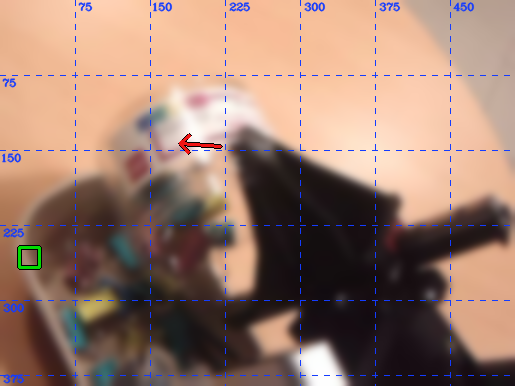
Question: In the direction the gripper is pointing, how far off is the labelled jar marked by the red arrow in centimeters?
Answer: 19.2 cm

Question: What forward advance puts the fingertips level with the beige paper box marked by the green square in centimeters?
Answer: 21.8 cm

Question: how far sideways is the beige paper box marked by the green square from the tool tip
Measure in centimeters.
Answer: 9.4 cm to the left

